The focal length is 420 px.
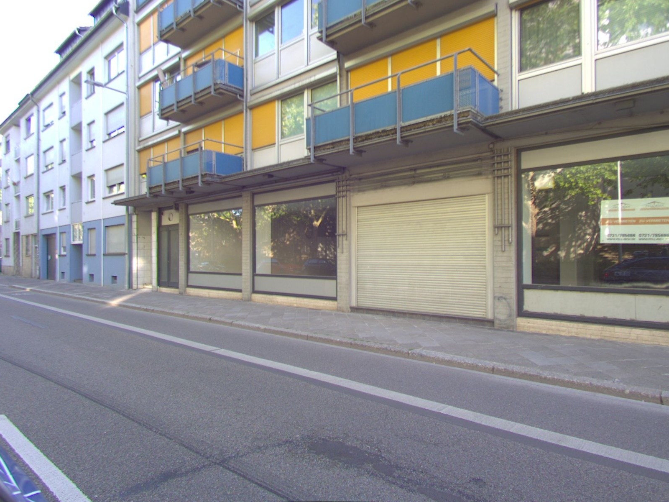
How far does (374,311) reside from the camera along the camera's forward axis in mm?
9958

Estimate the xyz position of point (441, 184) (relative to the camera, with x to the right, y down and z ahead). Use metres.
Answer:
(2.28, -1.38, 8.92)

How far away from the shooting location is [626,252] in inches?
721

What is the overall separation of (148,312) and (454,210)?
9407 mm

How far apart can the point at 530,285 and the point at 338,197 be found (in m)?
4.92

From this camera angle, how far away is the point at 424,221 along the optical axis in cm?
917

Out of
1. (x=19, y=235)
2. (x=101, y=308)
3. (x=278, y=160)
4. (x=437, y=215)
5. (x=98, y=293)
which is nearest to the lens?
(x=437, y=215)

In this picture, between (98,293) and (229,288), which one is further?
(98,293)

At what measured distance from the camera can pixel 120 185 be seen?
20235mm

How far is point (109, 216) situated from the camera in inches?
799

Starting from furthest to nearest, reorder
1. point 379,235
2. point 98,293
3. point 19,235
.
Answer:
point 19,235
point 98,293
point 379,235

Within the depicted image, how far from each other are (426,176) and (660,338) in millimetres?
4953

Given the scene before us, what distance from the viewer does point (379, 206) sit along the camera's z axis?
997cm

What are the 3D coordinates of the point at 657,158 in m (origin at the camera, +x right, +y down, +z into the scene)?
(5.26, -1.46, 6.87)

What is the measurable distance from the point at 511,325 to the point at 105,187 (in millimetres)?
20286

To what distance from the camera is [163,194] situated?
13.8 metres

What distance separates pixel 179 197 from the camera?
15.1 metres

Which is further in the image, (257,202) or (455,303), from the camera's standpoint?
(257,202)

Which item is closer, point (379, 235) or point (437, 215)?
point (437, 215)

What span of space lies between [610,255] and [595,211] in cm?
543

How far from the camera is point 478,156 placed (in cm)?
820

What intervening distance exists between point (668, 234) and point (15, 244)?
41424mm

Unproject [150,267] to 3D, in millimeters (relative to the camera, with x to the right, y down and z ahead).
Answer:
(-8300, 751, 18769)
